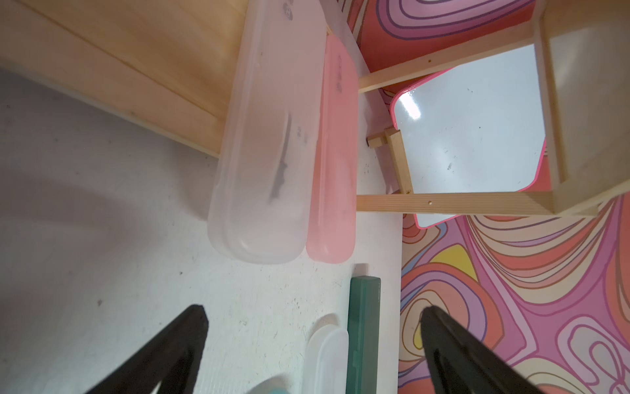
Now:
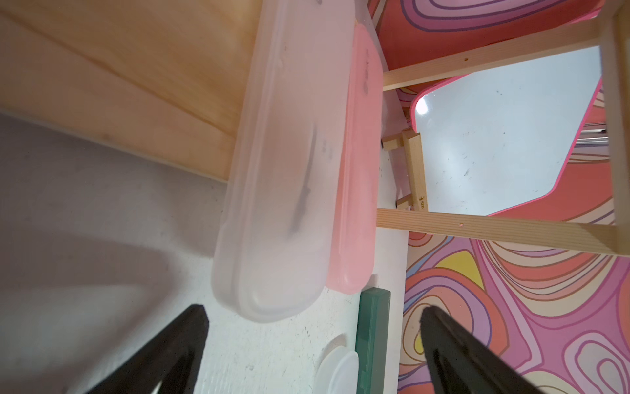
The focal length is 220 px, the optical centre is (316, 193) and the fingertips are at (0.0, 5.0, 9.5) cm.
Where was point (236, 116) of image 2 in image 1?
[226, 106]
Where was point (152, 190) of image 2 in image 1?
[164, 163]
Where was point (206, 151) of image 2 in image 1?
[203, 130]
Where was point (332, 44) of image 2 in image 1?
[304, 50]
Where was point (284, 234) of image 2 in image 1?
[265, 197]
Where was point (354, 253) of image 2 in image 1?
[333, 228]
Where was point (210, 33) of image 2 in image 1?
[205, 45]
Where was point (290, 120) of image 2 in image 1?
[268, 108]
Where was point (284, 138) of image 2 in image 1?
[263, 122]
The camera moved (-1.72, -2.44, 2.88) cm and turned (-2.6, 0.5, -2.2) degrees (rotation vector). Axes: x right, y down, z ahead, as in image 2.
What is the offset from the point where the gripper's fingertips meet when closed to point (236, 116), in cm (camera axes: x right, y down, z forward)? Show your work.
In image 1: (226, 106)
Lens distortion: small, but non-square pixels can throw off triangulation
Estimated depth ≈ 10.2 cm
Right of the camera ≈ -3.7 cm
Down from the camera ≈ -3.4 cm
From the fingertips = (right, down, depth) - fingertips = (-3.7, -3.4, 10.2) - (0.0, 5.0, 9.5) = (-3.7, -8.4, 0.7) cm
Between the fingers? no
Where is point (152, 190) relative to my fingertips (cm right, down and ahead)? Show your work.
In image 1: (164, 163)
Lens distortion: small
Corrected for the turn = (164, 163) rotated by (2.6, -0.5, 2.2) degrees = (161, 147)
Shift in y = 147 - 190 = -43 px
Pixels from centre = 147 - 193 = -46 px
Depth = (focal length × move down - pixels from centre × move ahead) / shift = (220 × (-2.44) - (-46) × 2.88) / (-43) = (-536.8 - (-132.48)) / (-43) = -404.32 / (-43) = 9.4 cm
Right of the camera = (x - centre x) × depth / focal length = (152 - 316) × 9.4 / 220 = -7.0 cm
Down from the camera = (y - centre y) × depth / focal length = (190 - 193) × 9.4 / 220 = -0.1 cm
From the fingertips = (right, down, depth) - fingertips = (-7.0, -0.1, 9.4) - (0.0, 5.0, 9.5) = (-7.0, -5.1, -0.1) cm
Between the fingers? no
